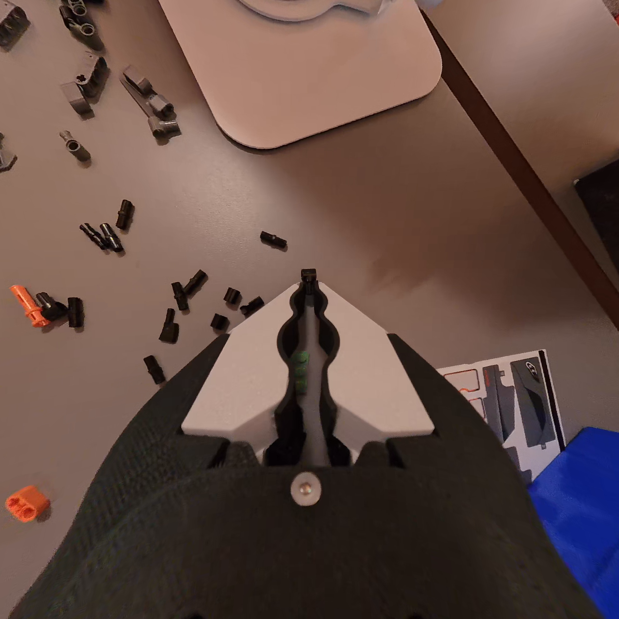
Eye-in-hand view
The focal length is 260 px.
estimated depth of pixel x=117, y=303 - 6 inches
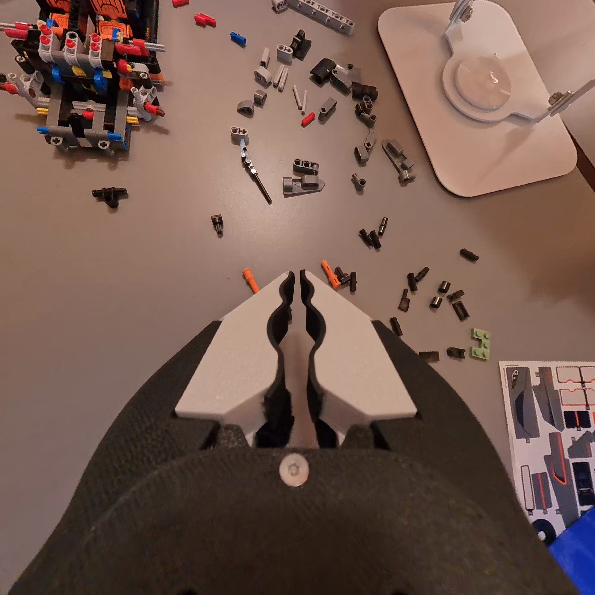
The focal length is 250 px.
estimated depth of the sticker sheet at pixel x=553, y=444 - 8 inches
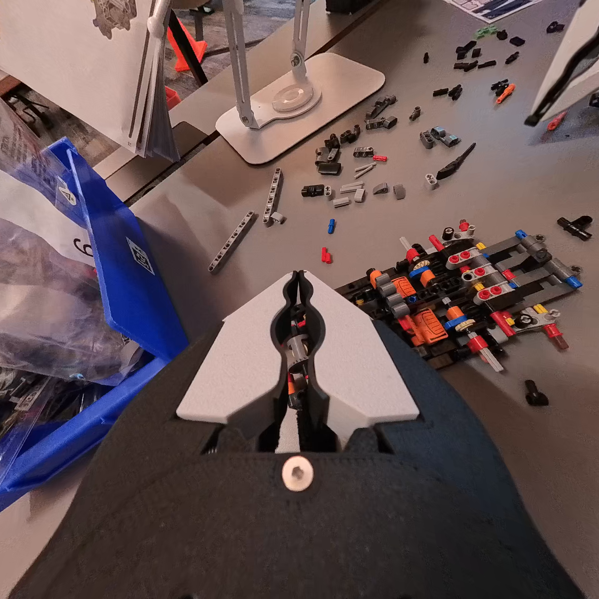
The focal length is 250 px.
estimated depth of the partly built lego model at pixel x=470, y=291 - 7 inches
